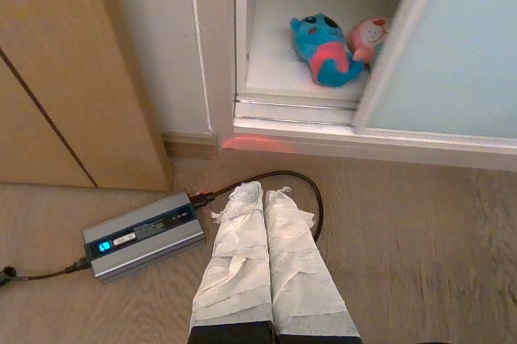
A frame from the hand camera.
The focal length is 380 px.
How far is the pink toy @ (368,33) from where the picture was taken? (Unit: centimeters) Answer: roughly 79.0cm
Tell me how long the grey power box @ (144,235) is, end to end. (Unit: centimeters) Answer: roughly 21.7cm
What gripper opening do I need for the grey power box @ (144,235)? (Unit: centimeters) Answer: roughly 10.6cm
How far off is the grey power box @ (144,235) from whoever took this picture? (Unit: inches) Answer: roughly 28.6in
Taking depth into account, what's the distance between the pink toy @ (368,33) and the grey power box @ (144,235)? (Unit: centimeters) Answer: roughly 62.4cm
